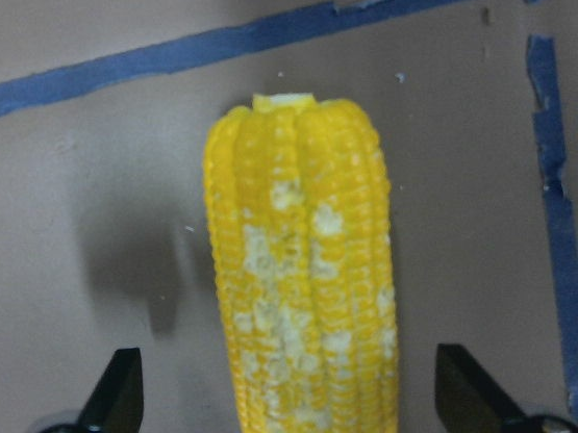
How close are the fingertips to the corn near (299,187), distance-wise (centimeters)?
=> 7.4 centimeters
